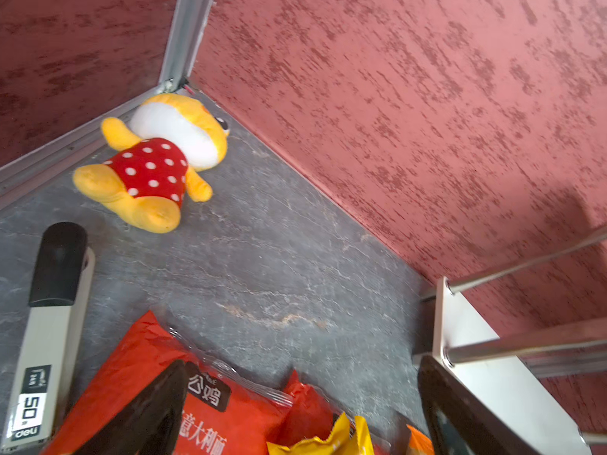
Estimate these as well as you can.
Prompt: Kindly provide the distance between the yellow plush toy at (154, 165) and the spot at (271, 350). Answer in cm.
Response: About 24.7 cm

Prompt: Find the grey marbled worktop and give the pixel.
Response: (276, 276)

